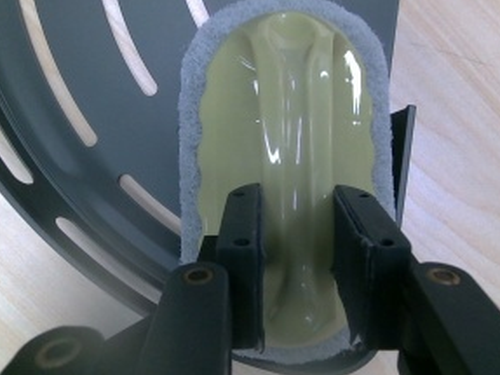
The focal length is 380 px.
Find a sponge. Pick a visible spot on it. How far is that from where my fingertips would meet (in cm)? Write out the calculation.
Where the fingertips would meet: at (294, 215), depth ≈ 11.2 cm
Sponge: at (284, 131), depth ≈ 10.0 cm
Ahead = object depth − fingertip depth = 10.0 − 11.2 = -1.2 cm
Right of the fingertips ≈ -0.3 cm
Down from the fingertips ≈ -2.3 cm
Distance = √(ahead² + right² + down²) = √((-1.2)² + (-0.3)² + (-2.3)²) = 2.6 cm
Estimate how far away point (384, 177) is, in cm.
13.2
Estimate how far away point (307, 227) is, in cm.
10.2
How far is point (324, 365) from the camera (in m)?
0.166
